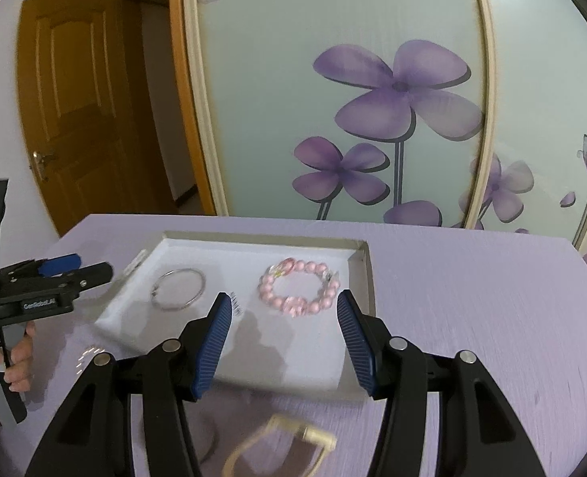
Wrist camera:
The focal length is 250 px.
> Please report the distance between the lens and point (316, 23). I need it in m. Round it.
About 0.43 m
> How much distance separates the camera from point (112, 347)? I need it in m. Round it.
About 0.20 m
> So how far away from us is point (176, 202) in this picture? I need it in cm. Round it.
About 209 cm
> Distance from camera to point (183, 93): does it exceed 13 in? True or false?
True
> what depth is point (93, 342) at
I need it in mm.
About 200 mm
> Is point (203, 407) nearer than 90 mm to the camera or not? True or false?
False
